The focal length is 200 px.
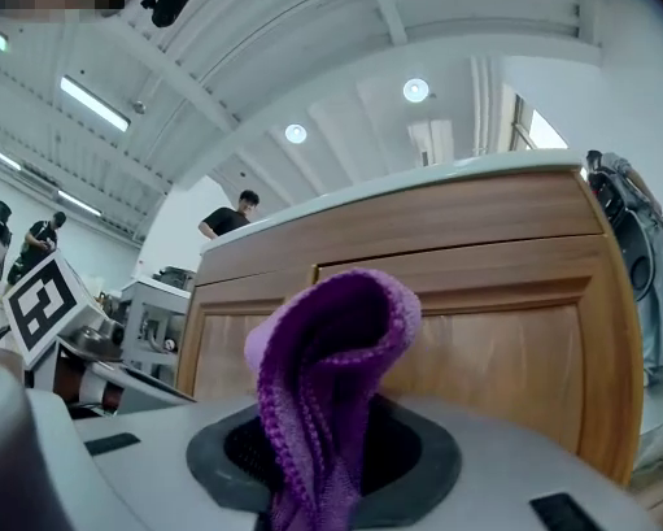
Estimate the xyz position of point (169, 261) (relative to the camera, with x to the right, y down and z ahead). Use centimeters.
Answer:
(-263.2, -12.1, 264.7)

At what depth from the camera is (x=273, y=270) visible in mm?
233

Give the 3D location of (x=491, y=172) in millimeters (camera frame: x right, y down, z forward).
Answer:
(150, -92, 150)

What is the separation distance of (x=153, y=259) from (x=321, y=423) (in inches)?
140.67

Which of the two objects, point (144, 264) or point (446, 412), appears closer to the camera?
point (446, 412)

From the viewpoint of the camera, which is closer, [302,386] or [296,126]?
[302,386]

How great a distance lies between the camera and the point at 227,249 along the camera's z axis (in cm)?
30.7

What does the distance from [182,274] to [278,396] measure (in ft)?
9.298

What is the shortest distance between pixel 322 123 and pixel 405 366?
492.1cm

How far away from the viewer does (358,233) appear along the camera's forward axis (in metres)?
0.195

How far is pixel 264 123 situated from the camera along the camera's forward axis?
6.467ft

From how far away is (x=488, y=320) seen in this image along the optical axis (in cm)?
11.7

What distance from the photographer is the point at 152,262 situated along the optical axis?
2.365 meters

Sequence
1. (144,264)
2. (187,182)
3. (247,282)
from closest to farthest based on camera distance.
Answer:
(247,282)
(144,264)
(187,182)

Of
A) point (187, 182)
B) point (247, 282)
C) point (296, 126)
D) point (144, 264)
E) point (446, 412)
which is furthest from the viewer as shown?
point (296, 126)

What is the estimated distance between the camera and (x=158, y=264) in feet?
8.096

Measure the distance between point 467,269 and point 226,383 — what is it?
11.48 inches

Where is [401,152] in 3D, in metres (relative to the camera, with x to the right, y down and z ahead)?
(1.751, -2.861, 4.516)

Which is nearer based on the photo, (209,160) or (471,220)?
(471,220)

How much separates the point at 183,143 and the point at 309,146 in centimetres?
287.9

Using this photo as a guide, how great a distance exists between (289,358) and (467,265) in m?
0.143

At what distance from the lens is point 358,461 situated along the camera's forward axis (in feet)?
0.202

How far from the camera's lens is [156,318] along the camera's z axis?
37.74 inches
